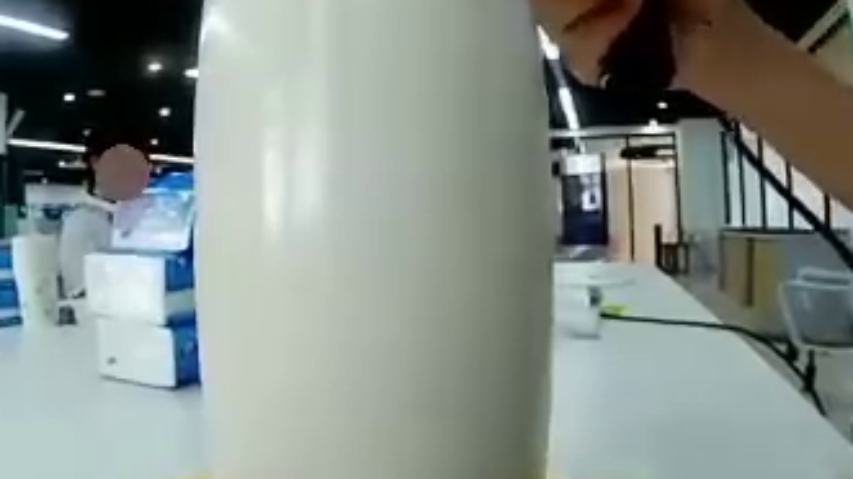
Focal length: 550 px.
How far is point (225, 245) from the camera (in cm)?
7.8
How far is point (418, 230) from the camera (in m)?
0.072
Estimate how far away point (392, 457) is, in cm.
7.1
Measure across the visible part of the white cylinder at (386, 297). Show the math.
Physical size ≈ 5.5 cm
Endpoints: (199, 297), (550, 297)
Apparent size = 550 − 199 = 351 px
